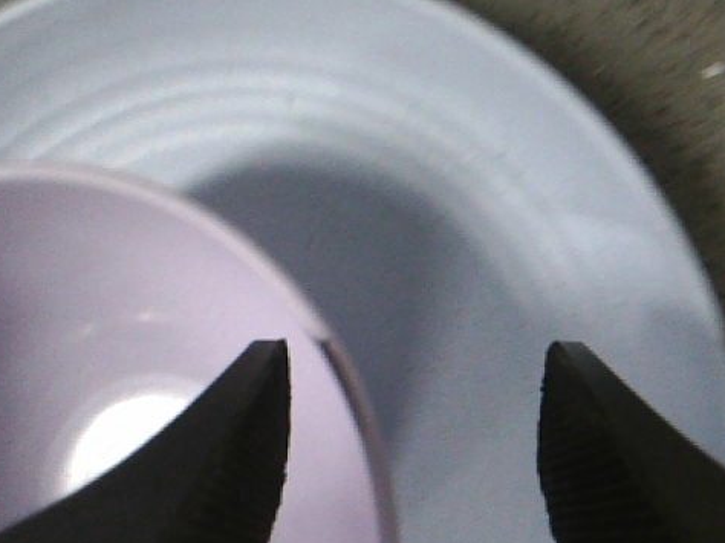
How far in front of the tool tip does the small glossy lavender-purple bowl at (95, 297) sit along the gripper's pointing direction, ignoring sideways offset?
(A) 4 in
(B) 2 in
B
Is the small glossy lavender-purple bowl at (95, 297) left or right of the gripper, and by how much?
(A) left by 3 in
(B) right by 3 in
A
